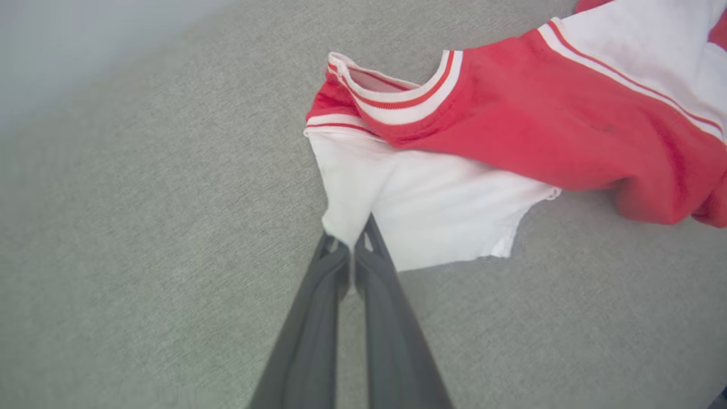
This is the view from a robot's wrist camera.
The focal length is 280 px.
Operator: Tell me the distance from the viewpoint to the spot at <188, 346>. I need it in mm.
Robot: 168 mm
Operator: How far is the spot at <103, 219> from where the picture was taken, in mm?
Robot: 193 mm
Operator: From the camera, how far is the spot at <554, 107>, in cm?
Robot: 17.5 cm
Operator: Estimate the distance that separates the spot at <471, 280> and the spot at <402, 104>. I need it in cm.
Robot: 12.0 cm
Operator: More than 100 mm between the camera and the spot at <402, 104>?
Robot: Yes
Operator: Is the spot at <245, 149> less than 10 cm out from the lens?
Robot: No
